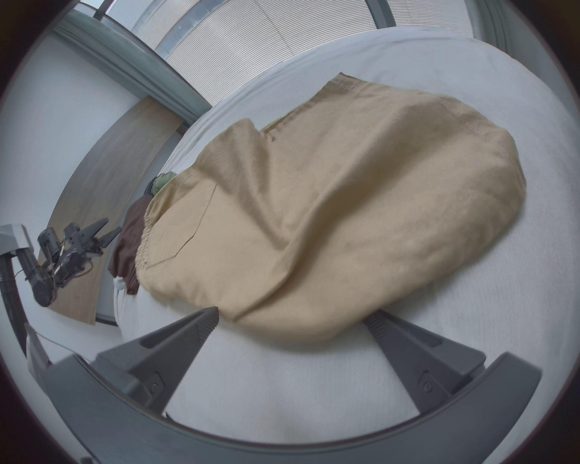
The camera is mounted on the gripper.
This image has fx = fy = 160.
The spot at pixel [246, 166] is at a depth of 15.4 cm.
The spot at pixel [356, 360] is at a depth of 6.7 cm.
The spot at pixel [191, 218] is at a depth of 17.2 cm.
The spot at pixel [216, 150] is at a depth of 18.0 cm.
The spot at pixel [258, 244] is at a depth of 12.2 cm.
